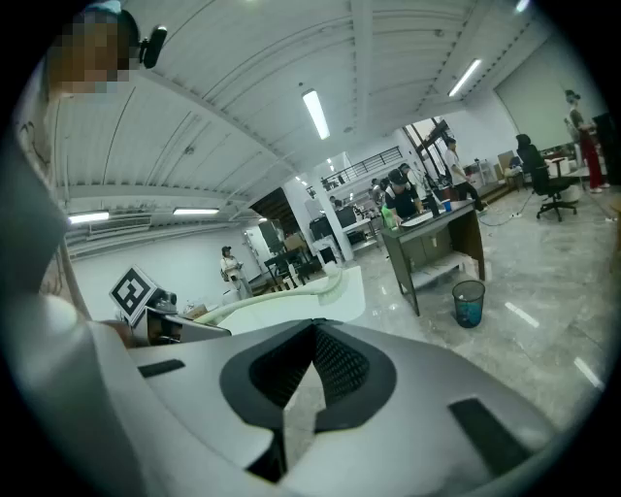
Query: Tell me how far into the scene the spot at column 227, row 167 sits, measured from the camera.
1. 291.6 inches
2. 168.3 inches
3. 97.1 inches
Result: 3
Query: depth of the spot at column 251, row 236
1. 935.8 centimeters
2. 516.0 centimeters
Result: 2
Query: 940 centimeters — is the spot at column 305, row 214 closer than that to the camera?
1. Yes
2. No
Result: 1
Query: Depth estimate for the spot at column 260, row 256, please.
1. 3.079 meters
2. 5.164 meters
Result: 2
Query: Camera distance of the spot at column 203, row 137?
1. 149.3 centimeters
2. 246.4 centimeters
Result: 1
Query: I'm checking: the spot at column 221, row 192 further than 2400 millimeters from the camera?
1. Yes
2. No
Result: 1
